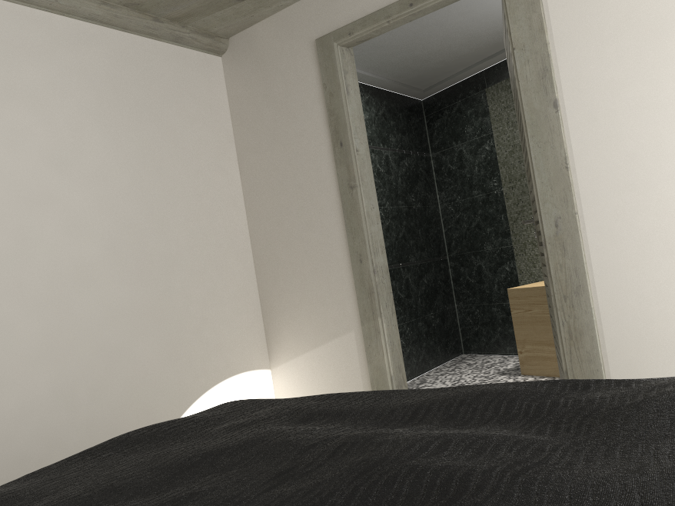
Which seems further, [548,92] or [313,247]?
[313,247]

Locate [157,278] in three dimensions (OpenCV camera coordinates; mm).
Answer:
(-1024, 146, 4058)

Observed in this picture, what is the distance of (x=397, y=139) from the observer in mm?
6671

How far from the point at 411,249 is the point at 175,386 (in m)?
3.11

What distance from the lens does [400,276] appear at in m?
6.33

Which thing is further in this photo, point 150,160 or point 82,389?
point 150,160

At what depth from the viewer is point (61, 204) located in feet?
12.0

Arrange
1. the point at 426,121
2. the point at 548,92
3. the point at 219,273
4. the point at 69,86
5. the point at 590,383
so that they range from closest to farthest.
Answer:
1. the point at 590,383
2. the point at 548,92
3. the point at 69,86
4. the point at 219,273
5. the point at 426,121

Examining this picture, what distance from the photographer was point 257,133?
4.58m

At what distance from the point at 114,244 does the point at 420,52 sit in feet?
10.2

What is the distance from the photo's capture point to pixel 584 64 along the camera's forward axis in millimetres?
2957

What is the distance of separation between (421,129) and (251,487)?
20.8 feet

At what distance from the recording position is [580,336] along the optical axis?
10.1ft

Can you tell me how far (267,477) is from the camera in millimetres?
1158

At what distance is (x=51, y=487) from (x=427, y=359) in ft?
17.6

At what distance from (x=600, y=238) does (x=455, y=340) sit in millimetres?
4213

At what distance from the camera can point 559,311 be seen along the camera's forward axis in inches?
123

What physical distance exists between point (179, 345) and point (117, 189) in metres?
0.96

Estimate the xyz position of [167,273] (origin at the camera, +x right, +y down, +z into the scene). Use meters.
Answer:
(-0.98, 0.12, 4.13)

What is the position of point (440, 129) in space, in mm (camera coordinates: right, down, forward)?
(1094, -1310, 7026)

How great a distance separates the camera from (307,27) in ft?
13.6

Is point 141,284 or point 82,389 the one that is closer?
point 82,389

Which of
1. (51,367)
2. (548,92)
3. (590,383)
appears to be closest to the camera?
(590,383)
